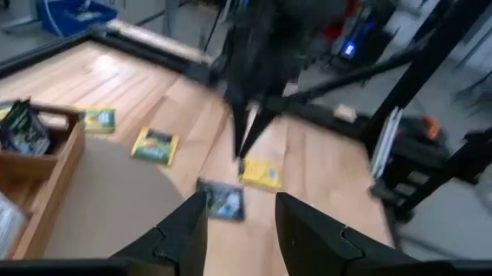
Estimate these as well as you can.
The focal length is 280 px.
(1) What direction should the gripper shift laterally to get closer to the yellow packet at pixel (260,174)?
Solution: Right
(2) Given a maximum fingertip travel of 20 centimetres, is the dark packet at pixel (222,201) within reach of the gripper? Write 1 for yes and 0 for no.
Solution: 0
